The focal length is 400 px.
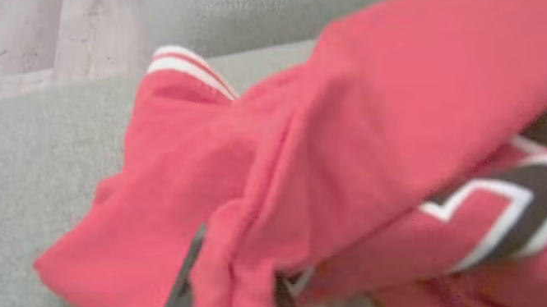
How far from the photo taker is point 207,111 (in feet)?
0.457

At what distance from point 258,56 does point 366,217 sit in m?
0.209

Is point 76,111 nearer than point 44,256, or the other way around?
point 44,256

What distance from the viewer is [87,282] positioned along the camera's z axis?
108mm

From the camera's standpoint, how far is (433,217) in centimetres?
8.2

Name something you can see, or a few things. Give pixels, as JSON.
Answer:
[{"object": "garment", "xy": [401, 137]}]

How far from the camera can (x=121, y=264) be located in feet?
0.353

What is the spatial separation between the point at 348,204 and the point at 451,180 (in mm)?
23

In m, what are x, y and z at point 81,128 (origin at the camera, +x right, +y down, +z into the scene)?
(-0.102, -0.014, 0.207)

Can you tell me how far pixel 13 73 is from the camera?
98.4 centimetres

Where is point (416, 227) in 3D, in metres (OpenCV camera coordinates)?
(0.029, 0.015, 0.083)

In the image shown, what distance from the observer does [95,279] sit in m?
0.108

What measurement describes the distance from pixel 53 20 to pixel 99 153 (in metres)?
1.260

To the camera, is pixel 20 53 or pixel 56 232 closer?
pixel 56 232

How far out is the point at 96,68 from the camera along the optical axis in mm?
993

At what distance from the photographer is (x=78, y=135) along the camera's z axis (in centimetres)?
20.1

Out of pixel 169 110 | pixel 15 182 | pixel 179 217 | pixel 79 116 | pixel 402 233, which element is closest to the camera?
pixel 402 233
